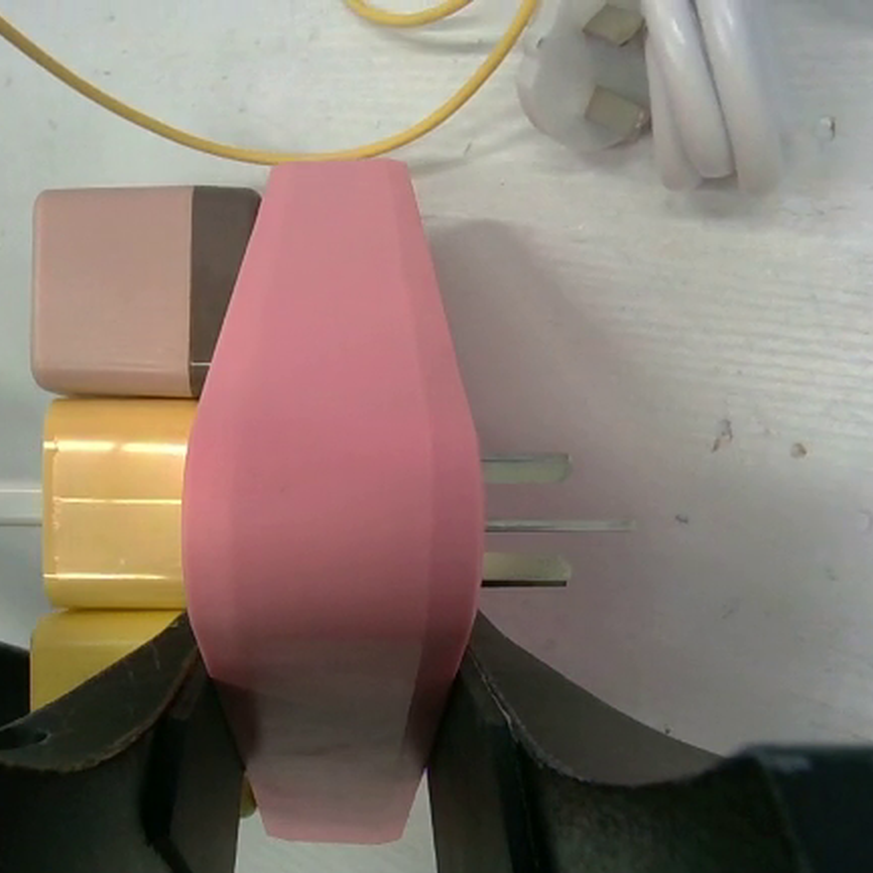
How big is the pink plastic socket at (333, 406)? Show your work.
Actual size ≈ 13.2 cm
Opposite edges: (333, 162), (333, 841)
Size in the image = 841 - 162 = 679 px
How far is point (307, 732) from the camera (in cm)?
10.9
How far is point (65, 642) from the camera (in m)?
0.153
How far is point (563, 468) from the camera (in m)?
0.159
